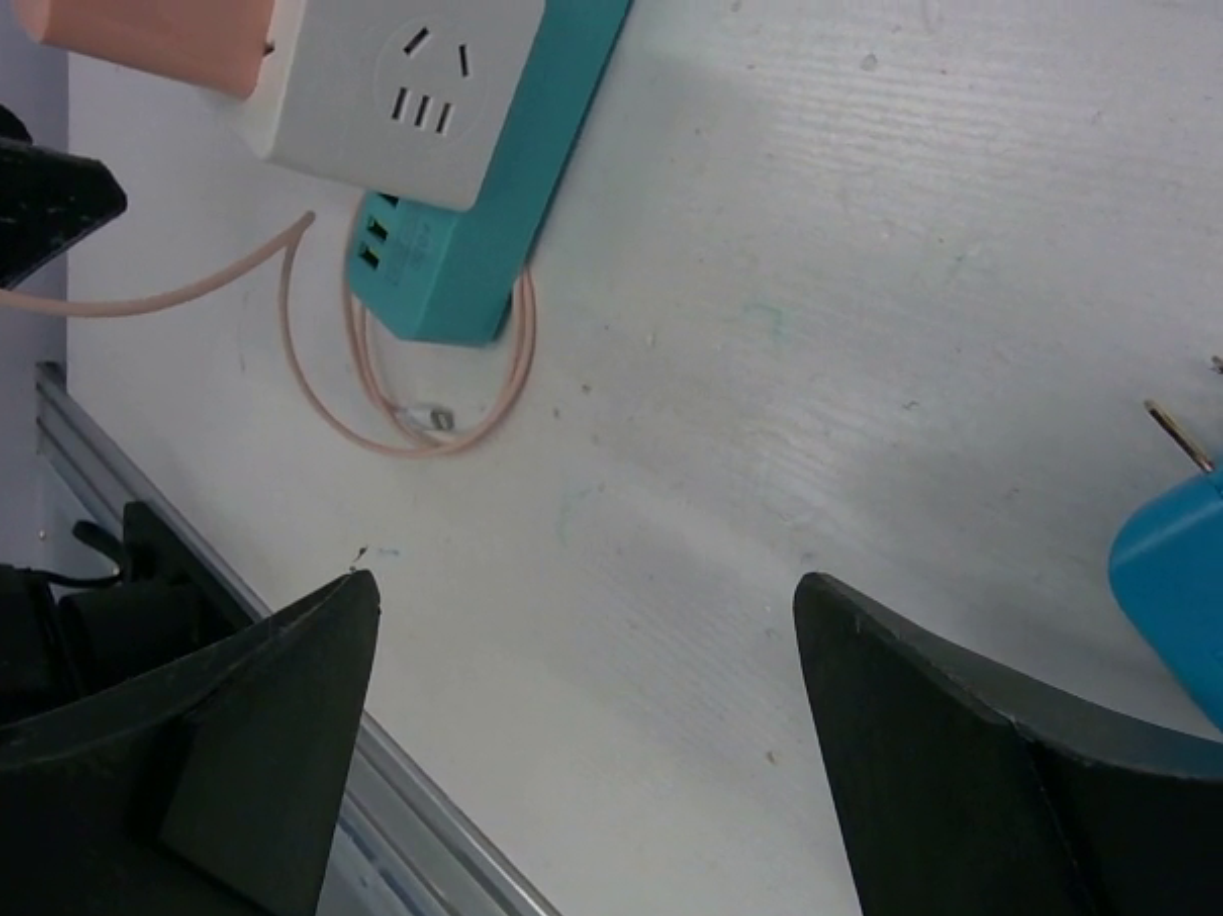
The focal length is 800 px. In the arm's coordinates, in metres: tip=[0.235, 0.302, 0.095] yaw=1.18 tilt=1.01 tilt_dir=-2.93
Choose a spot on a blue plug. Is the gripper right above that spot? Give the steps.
Blue plug: at (1167, 577)
Going straight down, the gripper lands at: (797, 542)
Offset right in the picture ≈ 0.082 m
Offset up in the picture ≈ 0.005 m (as if seen from straight overhead; perspective puts the point's pixel below the landing spot)
Picture right, in the arm's axes = (cos(yaw), sin(yaw)) = (cos(1.18), sin(1.18)) = (0.381, 0.925)
Picture up, in the arm's axes = (-sin(yaw), cos(yaw)) = (-0.925, 0.381)
Move = offset right × picture right + offset up × picture up = 0.082 × (0.381, 0.925) + 0.005 × (-0.925, 0.381) = (0.027, 0.078) m
Target = tip + move = (0.235, 0.302) + (0.027, 0.078) = (0.262, 0.380) m
Distance to move = √(0.027² + 0.078²) = 0.083 m
Lined up (within 0.02 m)? 0.083 ≥ 0.02, so no
